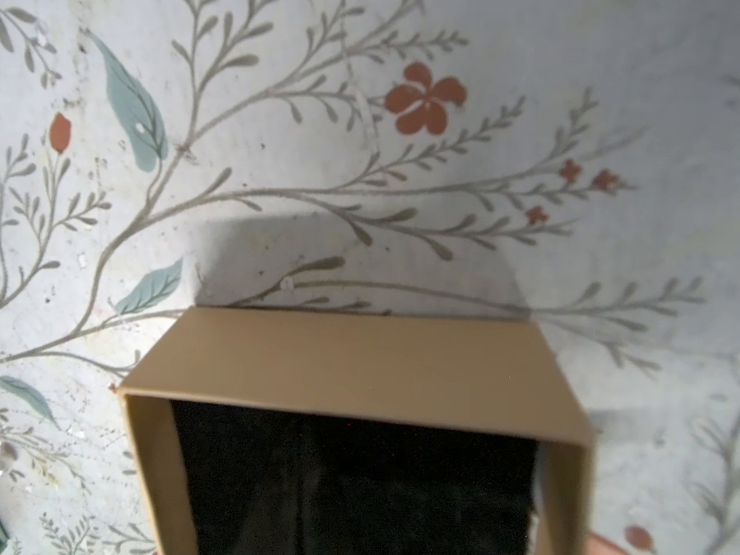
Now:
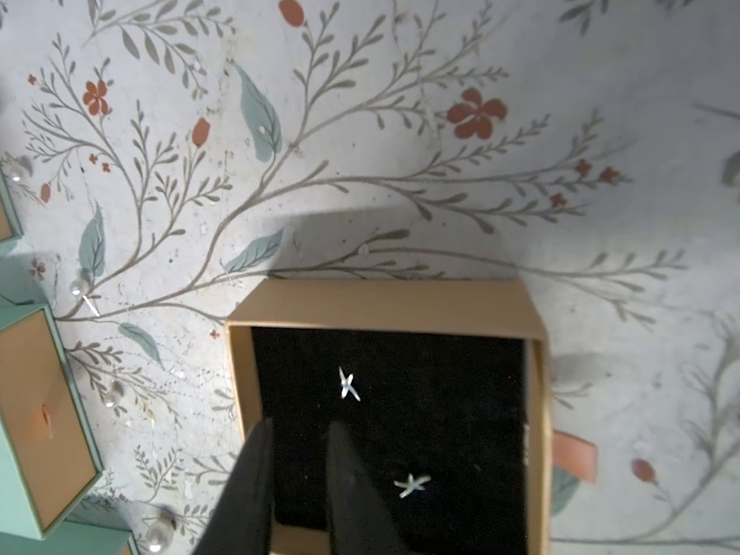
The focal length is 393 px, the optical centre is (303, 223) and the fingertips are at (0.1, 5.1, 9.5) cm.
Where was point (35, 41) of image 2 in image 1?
out of view
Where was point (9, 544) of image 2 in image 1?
out of view
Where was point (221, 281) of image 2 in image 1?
[113, 325]
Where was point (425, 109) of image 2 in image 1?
[355, 94]
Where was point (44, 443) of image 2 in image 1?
out of view
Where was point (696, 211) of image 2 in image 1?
[719, 227]
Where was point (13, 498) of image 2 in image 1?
out of view
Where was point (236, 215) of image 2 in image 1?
[121, 242]
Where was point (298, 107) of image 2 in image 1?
[184, 95]
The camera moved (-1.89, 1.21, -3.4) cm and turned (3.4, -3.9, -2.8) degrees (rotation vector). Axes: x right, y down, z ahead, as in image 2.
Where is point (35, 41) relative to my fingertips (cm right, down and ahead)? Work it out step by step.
In image 1: out of view, so can't triangulate
Depth ≈ 15.7 cm
Right of the camera ≈ -10.7 cm
Down from the camera ≈ -6.8 cm
From the fingertips = (right, down, depth) - fingertips = (-10.7, -6.8, 15.7) - (0.1, 5.1, 9.5) = (-10.8, -11.9, 6.2) cm
Between the fingers? no
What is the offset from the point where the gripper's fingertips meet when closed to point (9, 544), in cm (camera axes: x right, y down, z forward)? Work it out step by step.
In image 1: out of view, so can't triangulate
Depth ≈ 21.8 cm
Right of the camera ≈ -16.3 cm
Down from the camera ≈ 16.7 cm
From the fingertips = (right, down, depth) - fingertips = (-16.3, 16.7, 21.8) - (0.1, 5.1, 9.5) = (-16.4, 11.6, 12.3) cm
Between the fingers? no
